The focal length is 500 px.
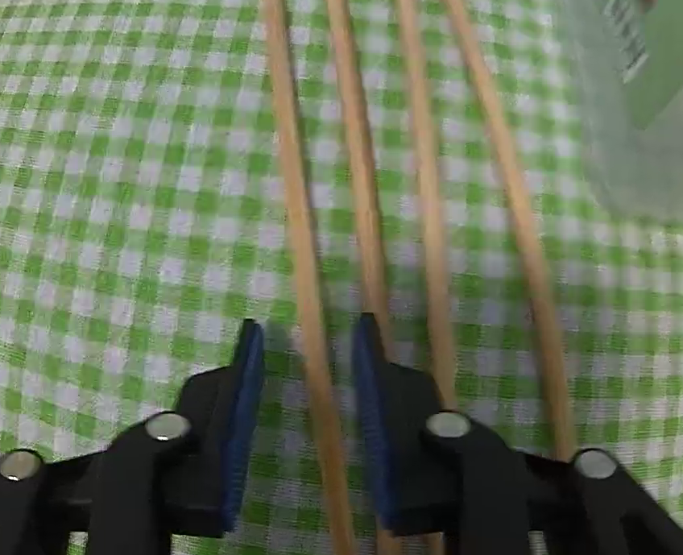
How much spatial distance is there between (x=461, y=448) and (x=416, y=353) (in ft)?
0.205

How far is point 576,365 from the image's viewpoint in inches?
5.63

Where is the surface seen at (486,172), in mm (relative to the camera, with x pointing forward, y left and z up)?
(152, -47, 32)

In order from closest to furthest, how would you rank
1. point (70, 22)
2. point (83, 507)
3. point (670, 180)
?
point (83, 507) → point (670, 180) → point (70, 22)

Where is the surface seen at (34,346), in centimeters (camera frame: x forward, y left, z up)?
(13.2, 9.4, -2.4)

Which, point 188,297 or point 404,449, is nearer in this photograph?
point 404,449

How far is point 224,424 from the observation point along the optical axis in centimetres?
8.4

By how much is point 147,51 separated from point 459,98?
0.111m

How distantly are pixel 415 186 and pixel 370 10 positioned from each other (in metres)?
0.070

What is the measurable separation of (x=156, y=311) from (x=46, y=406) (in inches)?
1.89

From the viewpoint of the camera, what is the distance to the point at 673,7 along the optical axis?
90 mm

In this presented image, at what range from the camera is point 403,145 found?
0.151 meters

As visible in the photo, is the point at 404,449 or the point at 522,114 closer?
the point at 404,449

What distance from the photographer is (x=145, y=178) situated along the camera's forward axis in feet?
0.472

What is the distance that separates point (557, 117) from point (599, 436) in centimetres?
11.0

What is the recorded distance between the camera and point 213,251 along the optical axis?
0.142 meters

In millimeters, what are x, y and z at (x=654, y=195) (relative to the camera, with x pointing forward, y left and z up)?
(136, -102, 23)

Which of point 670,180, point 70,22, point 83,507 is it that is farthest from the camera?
point 70,22

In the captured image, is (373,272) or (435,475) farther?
(373,272)

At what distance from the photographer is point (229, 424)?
0.279ft

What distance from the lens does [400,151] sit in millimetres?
151

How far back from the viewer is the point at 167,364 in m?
0.135

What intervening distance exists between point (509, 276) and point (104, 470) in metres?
0.122
